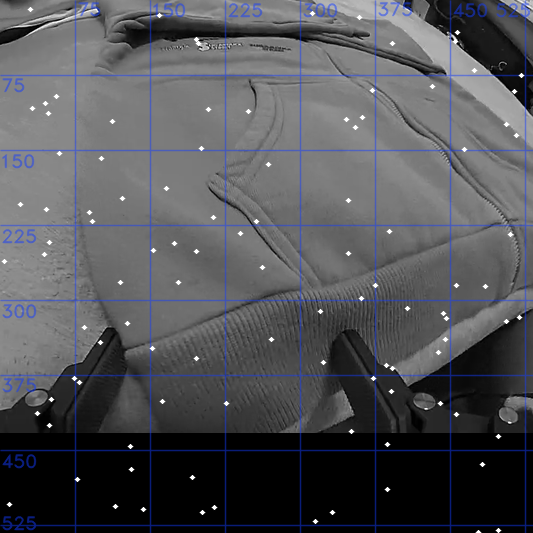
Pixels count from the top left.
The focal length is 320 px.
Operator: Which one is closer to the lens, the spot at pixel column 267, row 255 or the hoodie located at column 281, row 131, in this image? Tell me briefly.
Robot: the spot at pixel column 267, row 255
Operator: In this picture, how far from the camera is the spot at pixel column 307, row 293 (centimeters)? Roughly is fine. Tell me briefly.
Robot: It's 11 cm away.
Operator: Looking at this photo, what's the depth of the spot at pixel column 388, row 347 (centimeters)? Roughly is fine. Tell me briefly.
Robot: The depth is 12 cm.
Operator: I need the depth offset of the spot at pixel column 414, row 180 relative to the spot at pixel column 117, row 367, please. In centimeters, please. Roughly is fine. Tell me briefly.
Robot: It's 9 cm deeper.
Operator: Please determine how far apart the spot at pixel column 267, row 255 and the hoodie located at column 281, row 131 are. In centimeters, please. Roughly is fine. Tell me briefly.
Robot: Approximately 10 cm.
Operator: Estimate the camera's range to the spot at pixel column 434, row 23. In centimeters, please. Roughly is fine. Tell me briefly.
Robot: Estimated at 107 cm.
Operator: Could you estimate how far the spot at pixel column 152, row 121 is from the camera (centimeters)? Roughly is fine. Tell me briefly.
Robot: About 18 cm from the camera.
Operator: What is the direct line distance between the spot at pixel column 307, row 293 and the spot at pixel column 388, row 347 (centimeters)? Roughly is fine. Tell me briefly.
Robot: Just about 5 cm.
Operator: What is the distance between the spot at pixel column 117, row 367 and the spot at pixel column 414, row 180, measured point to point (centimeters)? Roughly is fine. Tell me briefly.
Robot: It comes to 17 cm.
